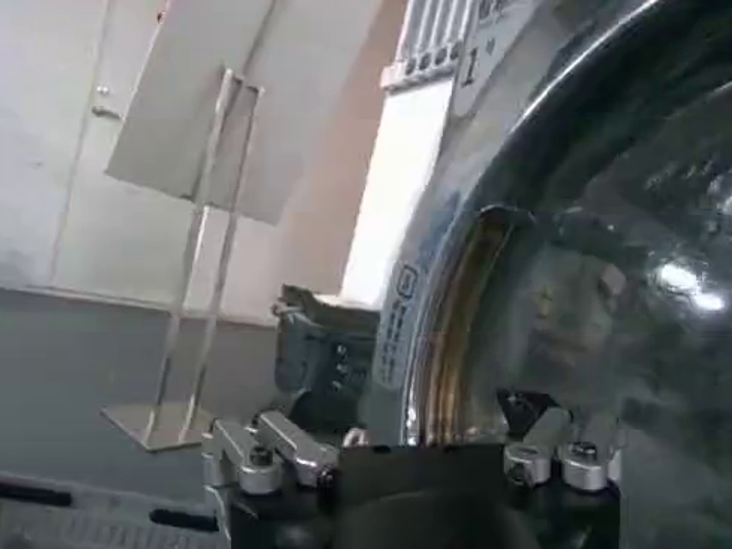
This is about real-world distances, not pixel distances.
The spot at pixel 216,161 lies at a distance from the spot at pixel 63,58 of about 2.00 metres.
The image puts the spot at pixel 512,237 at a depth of 0.35 metres.
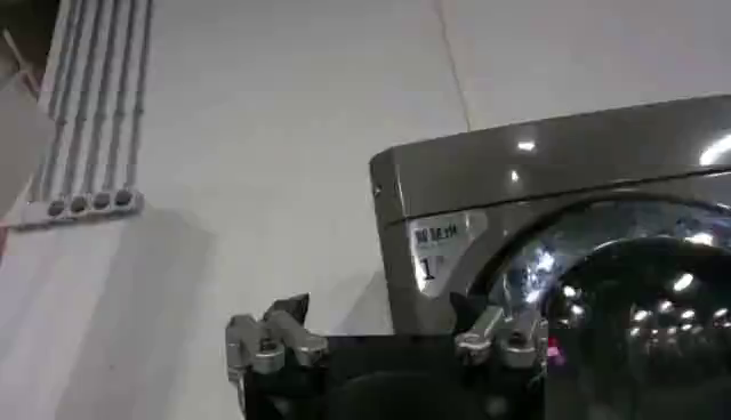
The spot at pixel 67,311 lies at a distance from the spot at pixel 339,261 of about 1.05 metres.
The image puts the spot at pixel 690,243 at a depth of 0.52 metres.
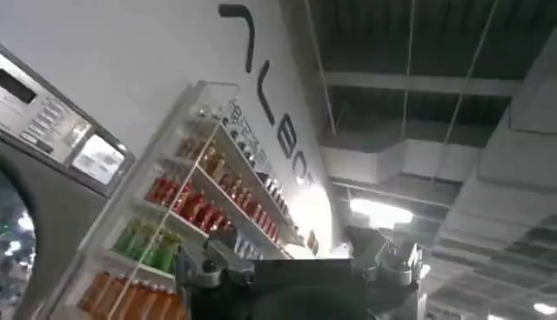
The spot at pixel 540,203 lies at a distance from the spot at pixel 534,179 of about 0.62 metres.
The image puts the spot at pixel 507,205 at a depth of 4.42 metres.
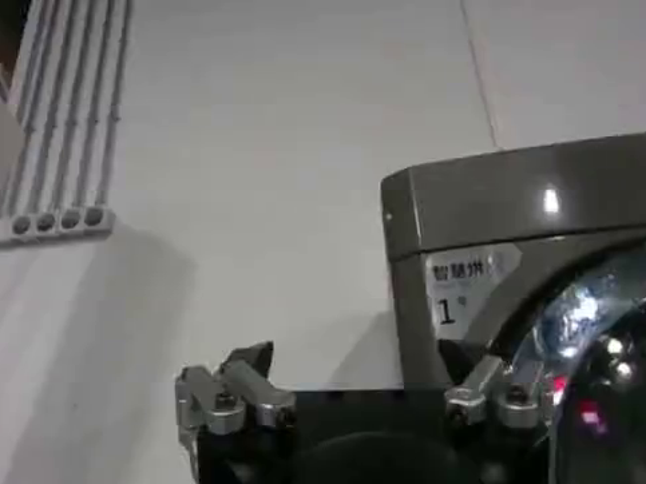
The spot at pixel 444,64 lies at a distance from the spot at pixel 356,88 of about 0.37 metres.
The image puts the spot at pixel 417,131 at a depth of 1.64 metres.
